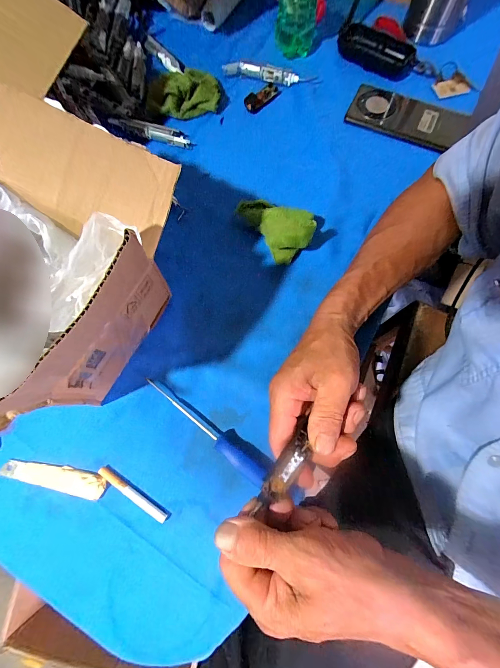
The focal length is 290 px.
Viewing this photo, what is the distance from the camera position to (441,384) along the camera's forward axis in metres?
0.329

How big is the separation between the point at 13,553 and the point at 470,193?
1.864 ft

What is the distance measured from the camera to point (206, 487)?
29.6 centimetres

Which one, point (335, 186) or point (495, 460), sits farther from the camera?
point (335, 186)

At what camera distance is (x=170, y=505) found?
29.0cm

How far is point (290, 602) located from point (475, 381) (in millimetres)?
249

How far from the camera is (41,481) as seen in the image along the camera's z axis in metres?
0.299

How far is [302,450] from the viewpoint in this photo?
0.772 ft

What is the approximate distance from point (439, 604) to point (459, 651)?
0.065ft

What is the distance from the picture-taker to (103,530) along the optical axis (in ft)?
0.946

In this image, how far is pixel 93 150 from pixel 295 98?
34.4 centimetres

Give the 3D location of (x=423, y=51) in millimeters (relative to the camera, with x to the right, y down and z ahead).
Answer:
(274, -446, 452)

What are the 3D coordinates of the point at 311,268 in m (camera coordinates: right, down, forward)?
(0.077, -0.082, 0.355)

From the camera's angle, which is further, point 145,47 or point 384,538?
point 145,47

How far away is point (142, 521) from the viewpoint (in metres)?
0.287

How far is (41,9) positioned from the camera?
29.5cm

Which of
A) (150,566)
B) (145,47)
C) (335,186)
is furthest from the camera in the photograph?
(145,47)

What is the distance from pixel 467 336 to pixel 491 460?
4.82 inches

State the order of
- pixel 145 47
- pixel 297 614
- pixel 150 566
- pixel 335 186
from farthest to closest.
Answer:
pixel 145 47, pixel 335 186, pixel 150 566, pixel 297 614

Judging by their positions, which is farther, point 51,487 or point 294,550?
point 51,487

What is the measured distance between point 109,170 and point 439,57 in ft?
1.934

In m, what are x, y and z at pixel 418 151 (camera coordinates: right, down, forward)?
(0.236, -0.255, 0.400)

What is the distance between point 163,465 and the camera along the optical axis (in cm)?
30.3
